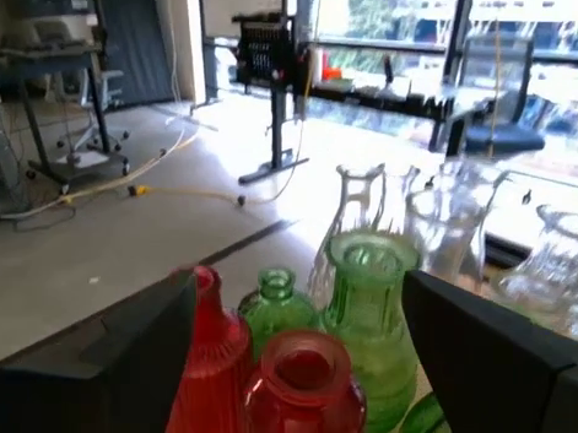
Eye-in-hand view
From where the picture was taken, the red vase near 304,395 is about 154 millimeters away.
Getting the TCP in line with the red vase near 304,395 takes 7 millimeters to the right and 63 millimeters down.
The TCP must translate sideways to align with the green vase near 373,256, by 50 millimeters to the right.
